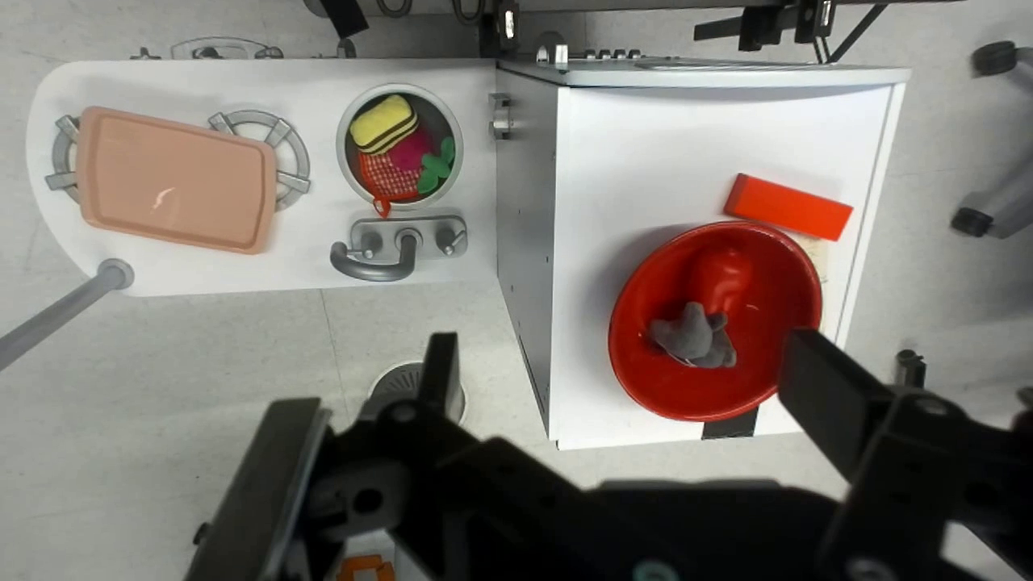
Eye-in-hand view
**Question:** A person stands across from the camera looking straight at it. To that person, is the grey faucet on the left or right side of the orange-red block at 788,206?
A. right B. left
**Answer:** A

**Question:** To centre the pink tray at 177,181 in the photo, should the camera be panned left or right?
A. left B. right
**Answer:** A

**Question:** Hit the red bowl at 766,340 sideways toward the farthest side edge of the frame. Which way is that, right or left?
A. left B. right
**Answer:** A

